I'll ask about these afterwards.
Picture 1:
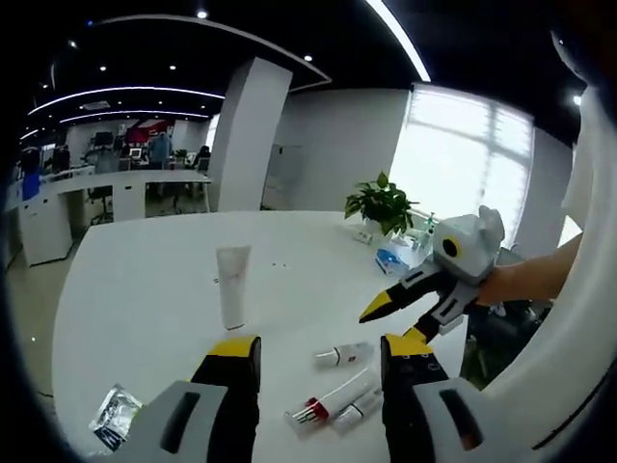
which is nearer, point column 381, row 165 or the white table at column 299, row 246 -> white table at column 299, row 246
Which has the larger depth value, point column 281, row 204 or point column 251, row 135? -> point column 281, row 204
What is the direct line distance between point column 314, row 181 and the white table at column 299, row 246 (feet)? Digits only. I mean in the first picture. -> 8.1
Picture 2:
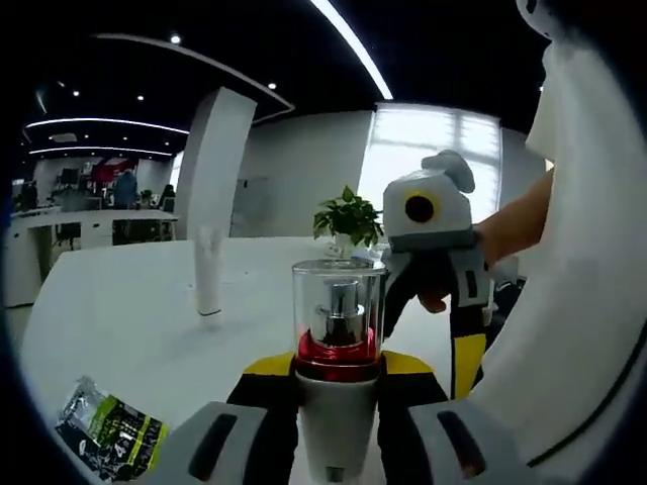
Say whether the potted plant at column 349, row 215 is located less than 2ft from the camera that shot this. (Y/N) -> N
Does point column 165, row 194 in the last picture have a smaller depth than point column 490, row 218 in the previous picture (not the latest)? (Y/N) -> N
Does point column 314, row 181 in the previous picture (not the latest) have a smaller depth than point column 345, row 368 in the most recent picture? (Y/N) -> N
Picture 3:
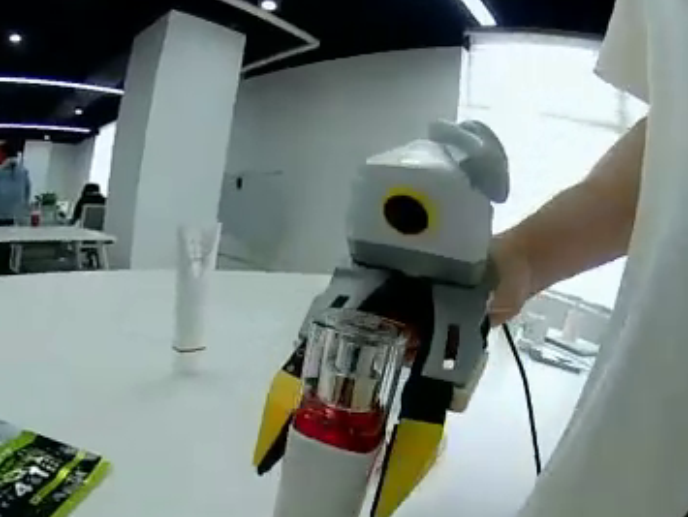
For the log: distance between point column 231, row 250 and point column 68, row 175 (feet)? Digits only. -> 11.1
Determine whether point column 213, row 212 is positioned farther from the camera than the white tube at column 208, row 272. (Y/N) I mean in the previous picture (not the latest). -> Y
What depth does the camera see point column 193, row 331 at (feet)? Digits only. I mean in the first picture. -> 1.0
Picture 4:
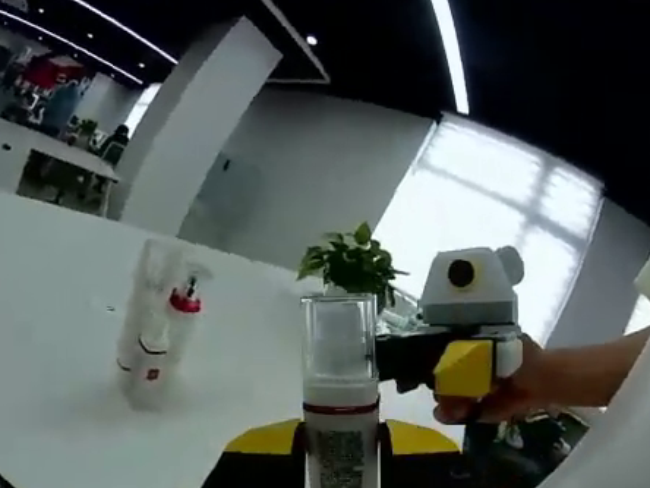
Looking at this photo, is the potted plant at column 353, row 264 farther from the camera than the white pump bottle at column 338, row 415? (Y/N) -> Y
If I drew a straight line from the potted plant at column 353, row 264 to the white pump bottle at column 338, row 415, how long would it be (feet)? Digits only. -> 3.3
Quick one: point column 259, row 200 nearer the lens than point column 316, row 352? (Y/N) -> N
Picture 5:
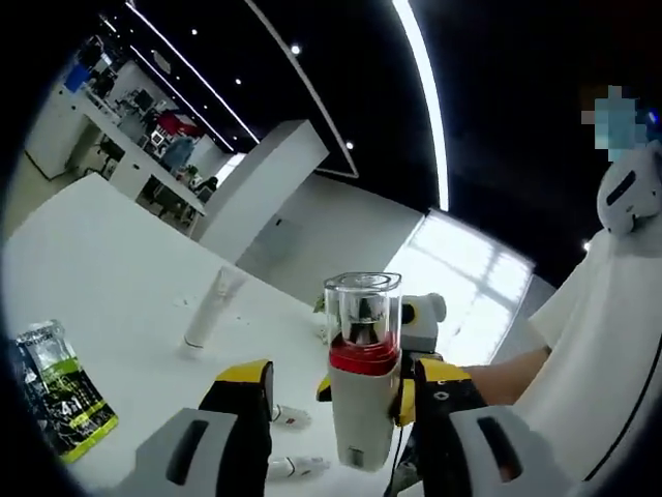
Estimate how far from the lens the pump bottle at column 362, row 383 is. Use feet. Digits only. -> 0.3
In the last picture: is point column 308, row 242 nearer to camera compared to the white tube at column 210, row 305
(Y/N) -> N
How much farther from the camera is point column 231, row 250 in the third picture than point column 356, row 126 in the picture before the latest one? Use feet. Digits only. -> 2.5
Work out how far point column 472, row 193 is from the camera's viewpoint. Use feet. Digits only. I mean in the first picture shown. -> 5.7
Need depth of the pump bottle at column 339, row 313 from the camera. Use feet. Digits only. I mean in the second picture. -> 0.3
